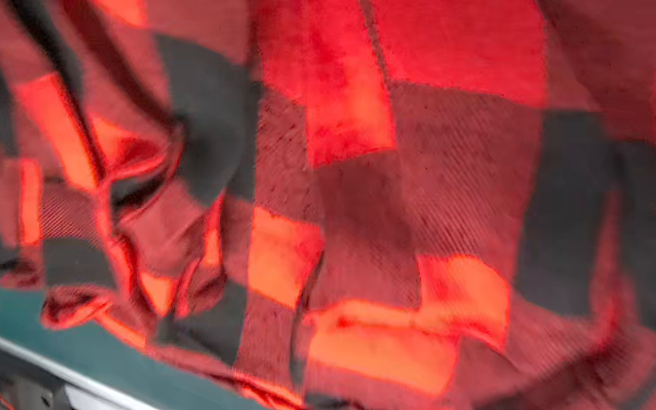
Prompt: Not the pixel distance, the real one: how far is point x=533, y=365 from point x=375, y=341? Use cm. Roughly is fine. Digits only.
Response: 4

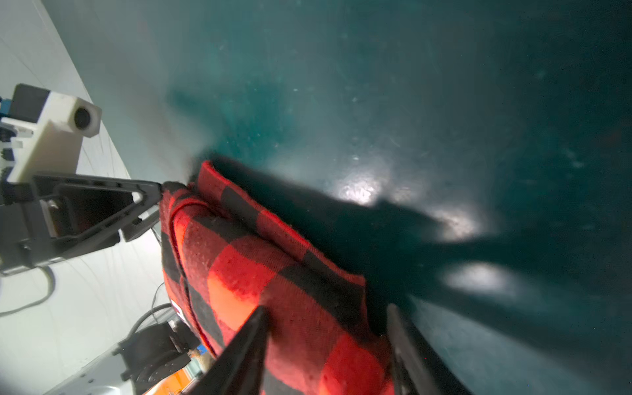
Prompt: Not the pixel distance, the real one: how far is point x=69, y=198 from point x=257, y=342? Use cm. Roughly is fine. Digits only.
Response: 21

